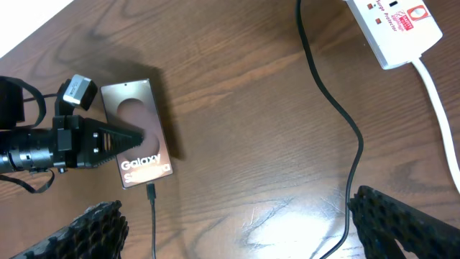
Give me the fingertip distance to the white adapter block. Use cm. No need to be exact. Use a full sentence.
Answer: The white adapter block lies roughly 32 cm from the fingertips.
